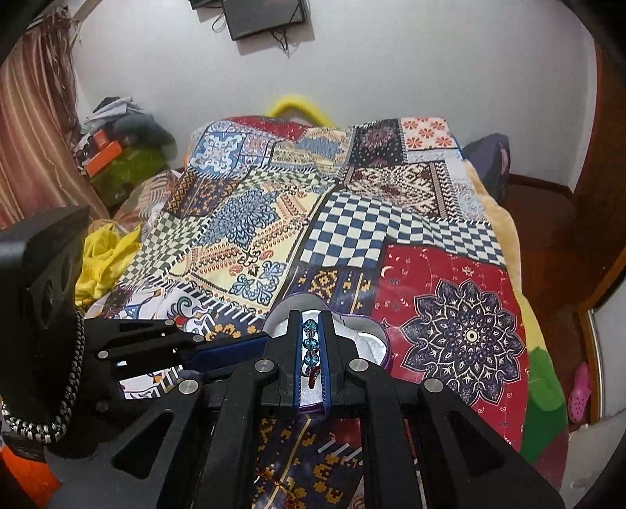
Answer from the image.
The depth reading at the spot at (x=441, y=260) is 220 mm.
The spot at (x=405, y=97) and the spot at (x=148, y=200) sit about 1366 mm from each other.
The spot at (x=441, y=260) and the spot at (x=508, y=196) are 1468 mm apart.
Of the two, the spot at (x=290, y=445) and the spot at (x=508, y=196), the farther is the spot at (x=508, y=196).
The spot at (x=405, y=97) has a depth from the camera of 979 mm.
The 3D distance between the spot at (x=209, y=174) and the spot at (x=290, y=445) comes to 563 mm.
